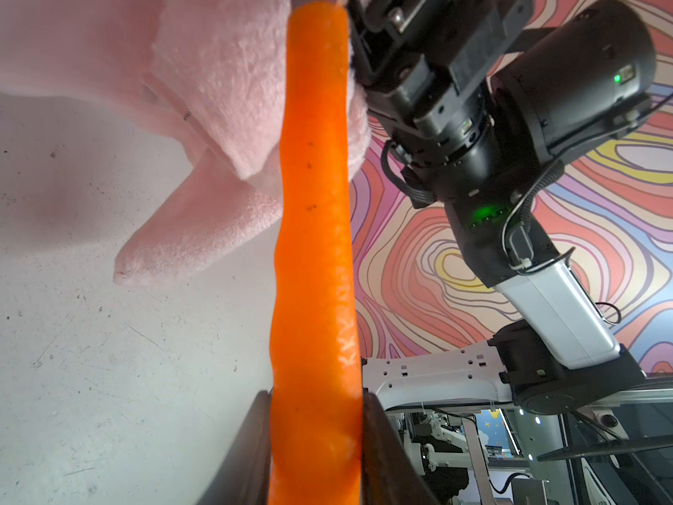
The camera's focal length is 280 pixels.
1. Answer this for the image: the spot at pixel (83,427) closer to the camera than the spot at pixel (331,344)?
No.
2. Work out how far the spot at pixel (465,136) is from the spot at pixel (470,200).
5.6cm.
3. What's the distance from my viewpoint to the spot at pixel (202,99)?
8.9cm.
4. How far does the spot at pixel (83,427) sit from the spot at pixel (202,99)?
25.9cm.
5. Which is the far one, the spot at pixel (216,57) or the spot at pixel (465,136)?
The spot at pixel (465,136).
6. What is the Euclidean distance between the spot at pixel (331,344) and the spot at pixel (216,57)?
9.0cm.
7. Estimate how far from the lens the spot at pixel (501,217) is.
21.1cm.
